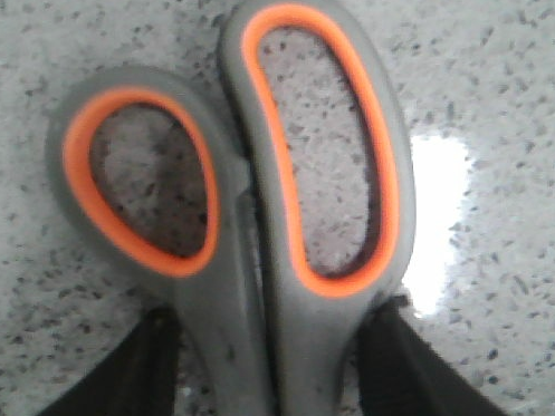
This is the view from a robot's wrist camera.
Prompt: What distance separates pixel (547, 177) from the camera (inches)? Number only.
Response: 5.0

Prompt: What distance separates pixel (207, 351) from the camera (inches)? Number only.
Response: 4.7

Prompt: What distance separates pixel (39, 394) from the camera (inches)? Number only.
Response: 5.1

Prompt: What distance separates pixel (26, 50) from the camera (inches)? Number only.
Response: 5.1

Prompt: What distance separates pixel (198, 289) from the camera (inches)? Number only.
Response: 4.6

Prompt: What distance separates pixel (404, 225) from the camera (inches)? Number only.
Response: 4.8

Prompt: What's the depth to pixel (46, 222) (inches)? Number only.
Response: 5.1

